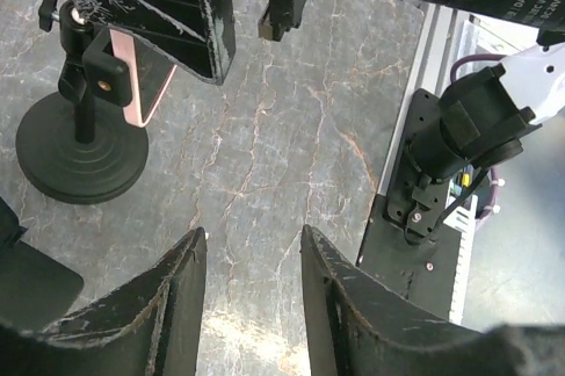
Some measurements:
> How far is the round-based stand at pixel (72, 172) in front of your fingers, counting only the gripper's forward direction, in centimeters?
17.0 centimeters
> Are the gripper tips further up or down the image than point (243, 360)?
up
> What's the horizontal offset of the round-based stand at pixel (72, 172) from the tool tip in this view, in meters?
left: 0.156 meters
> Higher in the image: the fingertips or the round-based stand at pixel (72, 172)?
the round-based stand at pixel (72, 172)
